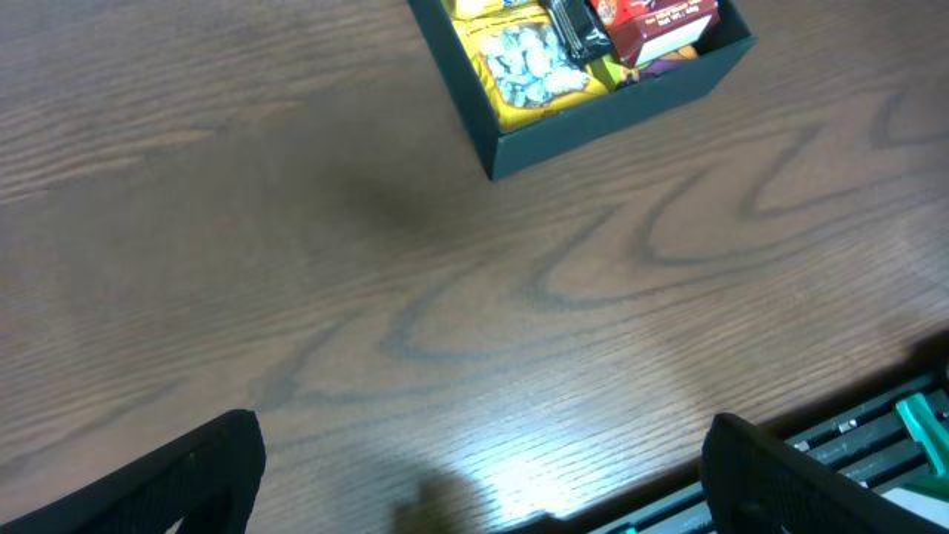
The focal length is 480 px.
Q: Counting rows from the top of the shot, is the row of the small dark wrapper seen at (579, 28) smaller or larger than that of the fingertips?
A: smaller
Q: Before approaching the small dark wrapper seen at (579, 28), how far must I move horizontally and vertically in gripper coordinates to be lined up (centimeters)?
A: 7.5 cm right; 7.5 cm up
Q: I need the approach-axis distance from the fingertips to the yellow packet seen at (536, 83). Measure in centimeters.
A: 32.0 cm
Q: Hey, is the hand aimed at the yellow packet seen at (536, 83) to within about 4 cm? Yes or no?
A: no
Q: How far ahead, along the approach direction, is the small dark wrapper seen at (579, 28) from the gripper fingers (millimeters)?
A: 332 mm
